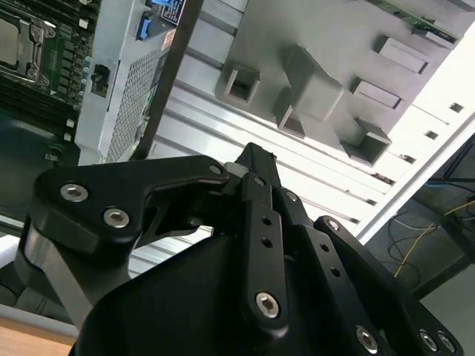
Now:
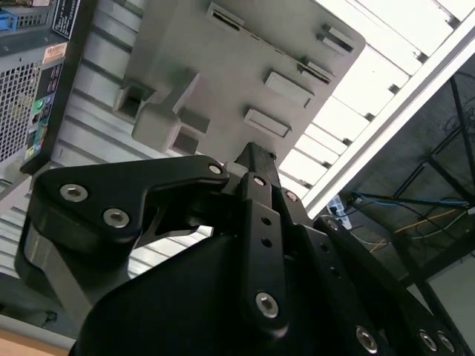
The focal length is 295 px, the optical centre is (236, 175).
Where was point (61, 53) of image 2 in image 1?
[171, 41]
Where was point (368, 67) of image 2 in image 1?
out of view
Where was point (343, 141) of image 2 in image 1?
[451, 107]
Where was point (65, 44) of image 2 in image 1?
[174, 30]
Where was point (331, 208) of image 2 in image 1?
hidden
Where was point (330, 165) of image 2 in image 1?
[436, 135]
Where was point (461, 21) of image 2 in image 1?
out of view
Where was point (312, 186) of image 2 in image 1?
[414, 160]
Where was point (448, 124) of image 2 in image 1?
out of view
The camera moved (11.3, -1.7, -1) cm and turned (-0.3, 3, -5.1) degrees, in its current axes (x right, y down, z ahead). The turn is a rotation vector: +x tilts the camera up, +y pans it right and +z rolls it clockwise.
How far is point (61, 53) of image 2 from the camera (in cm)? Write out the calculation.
Match in image 1: (171, 41)
Lens distortion: small
With the camera's turn undone = (171, 41) rotated by (0.3, -3, 5.1) degrees = (167, 31)
Parallax in x = 167 - 61 = 106 px
Pixels from centre = 167 - 236 = -69 px
Depth = (focal length * move right - pixels from centre * move ahead) / parallax = (295 * 11.3 - (-69) * (-1)) / 106 = (3333.5 - 69) / 106 = 3264.5 / 106 = 30.8 cm
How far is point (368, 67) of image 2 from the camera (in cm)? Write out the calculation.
Match in image 1: out of view, so can't triangulate
Estimated depth ≈ 32.5 cm
